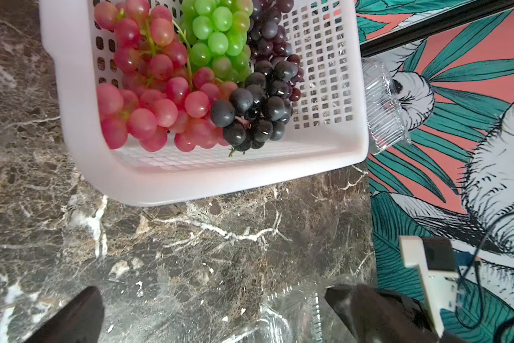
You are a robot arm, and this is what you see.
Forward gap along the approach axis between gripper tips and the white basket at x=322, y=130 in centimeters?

25.9 centimeters

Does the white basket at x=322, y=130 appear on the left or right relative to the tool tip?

Right

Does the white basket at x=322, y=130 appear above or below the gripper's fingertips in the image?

Above

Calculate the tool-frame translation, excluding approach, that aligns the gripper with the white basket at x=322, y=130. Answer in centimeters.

13.3 centimeters to the right, 4.0 centimeters down

